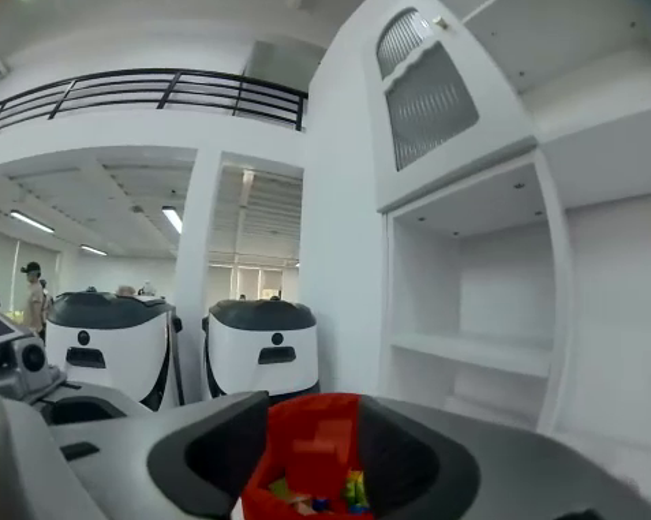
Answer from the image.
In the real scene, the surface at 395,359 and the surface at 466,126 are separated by 38.7 centimeters, point to point.
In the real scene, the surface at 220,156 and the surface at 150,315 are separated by 143.9 centimeters, point to point.
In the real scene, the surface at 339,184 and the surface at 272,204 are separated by 179.6 centimeters, point to point.
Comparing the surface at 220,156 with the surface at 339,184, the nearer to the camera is the surface at 339,184.
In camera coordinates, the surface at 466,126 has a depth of 23.8 centimeters.
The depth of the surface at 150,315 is 67.1 centimeters.
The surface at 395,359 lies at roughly 33.6 centimeters from the camera.
